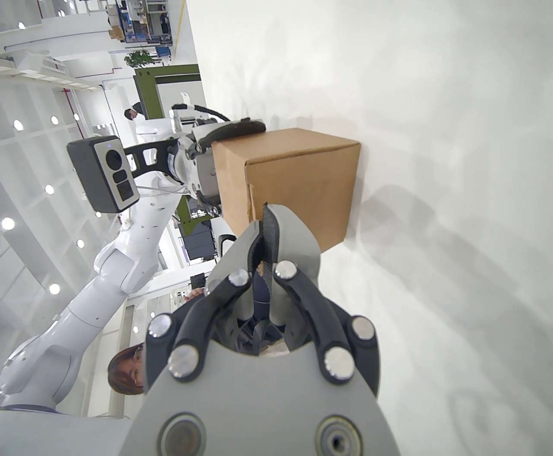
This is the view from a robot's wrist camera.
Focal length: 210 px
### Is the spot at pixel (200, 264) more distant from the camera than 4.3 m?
yes

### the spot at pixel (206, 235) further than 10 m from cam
no

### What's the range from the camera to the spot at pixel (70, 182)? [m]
5.00

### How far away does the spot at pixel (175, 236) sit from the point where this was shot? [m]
5.41

